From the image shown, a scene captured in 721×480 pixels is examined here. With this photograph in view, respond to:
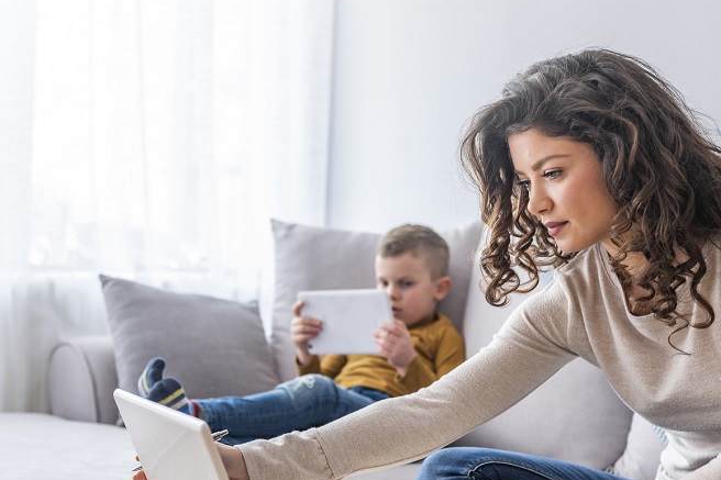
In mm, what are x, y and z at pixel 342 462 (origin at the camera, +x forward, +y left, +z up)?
(1156, 20, -241)

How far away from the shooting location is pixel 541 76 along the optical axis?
4.39ft

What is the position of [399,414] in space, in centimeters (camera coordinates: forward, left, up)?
(122, -4, -20)

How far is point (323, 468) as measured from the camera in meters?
1.14

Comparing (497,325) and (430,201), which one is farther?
(430,201)

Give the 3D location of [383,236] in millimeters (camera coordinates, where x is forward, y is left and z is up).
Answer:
(2533, -53, 7)

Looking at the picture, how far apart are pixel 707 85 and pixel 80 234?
1.48 metres

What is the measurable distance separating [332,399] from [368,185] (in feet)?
3.48

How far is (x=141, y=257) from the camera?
8.89ft

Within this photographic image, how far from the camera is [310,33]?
3.10 m

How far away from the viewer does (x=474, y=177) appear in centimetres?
147

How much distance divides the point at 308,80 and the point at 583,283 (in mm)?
1834

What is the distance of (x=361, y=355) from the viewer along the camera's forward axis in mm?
2328

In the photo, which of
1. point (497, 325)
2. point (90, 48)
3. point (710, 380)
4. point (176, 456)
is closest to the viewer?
point (176, 456)

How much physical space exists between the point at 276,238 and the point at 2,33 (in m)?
0.78

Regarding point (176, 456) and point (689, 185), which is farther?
point (689, 185)

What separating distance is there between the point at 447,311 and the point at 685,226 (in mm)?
1161

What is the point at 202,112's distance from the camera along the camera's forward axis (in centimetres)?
284

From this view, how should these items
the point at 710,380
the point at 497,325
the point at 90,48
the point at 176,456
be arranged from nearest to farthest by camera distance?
1. the point at 176,456
2. the point at 710,380
3. the point at 497,325
4. the point at 90,48

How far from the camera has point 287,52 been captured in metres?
3.05

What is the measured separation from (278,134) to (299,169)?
0.40 ft

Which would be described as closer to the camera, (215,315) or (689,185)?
(689,185)

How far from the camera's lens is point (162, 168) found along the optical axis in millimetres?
2770
